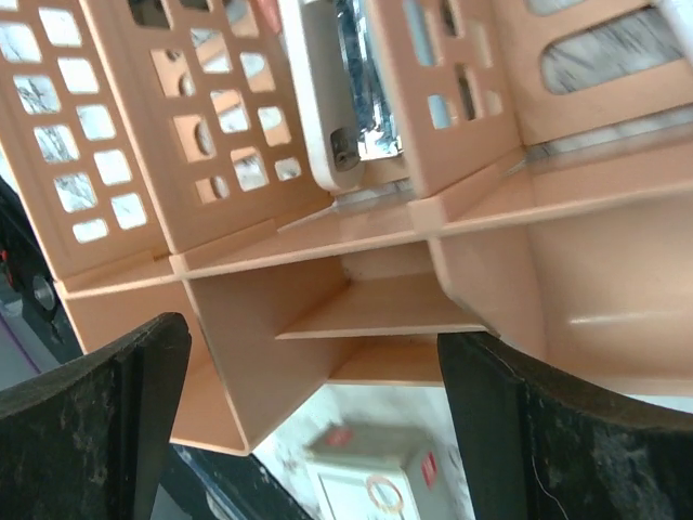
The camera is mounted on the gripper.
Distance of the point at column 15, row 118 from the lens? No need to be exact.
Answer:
17 cm.
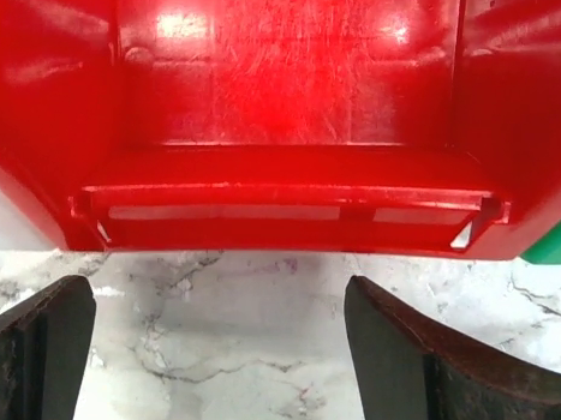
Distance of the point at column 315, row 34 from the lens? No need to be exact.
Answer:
15 cm.
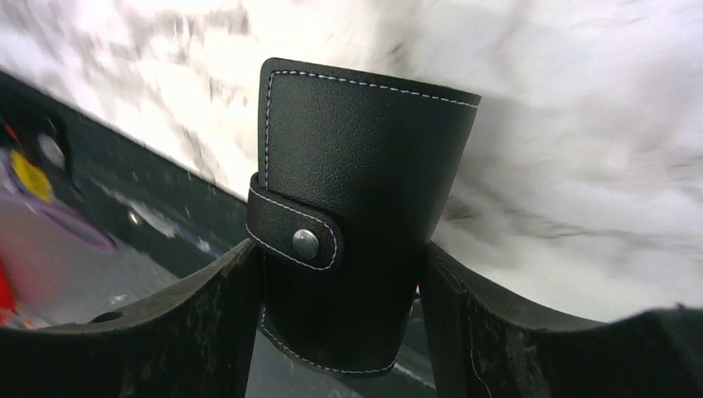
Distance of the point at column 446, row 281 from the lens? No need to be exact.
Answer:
10 cm.
